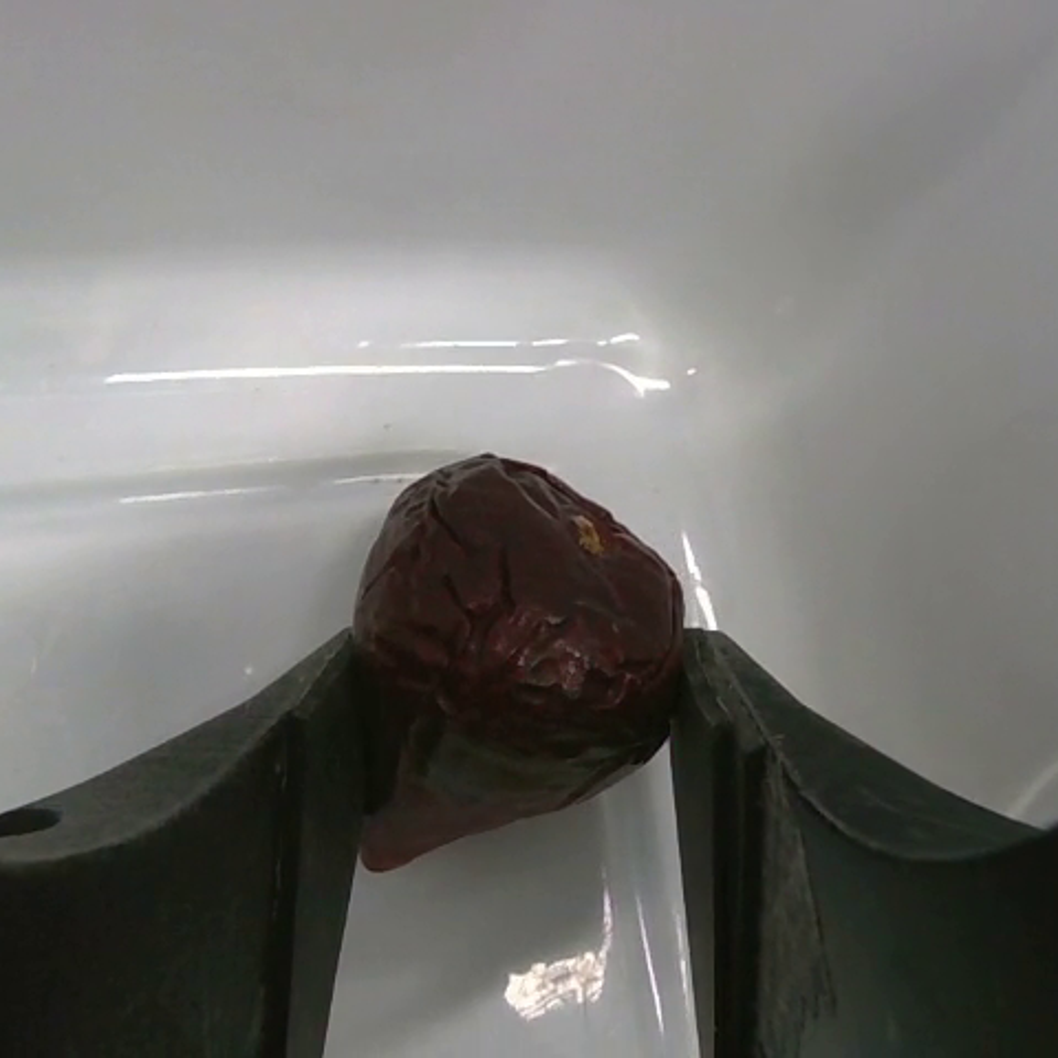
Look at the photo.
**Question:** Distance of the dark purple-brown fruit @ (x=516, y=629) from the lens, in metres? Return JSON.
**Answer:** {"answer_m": 0.118}

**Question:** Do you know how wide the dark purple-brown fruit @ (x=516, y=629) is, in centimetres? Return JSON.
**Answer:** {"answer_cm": 4.2}

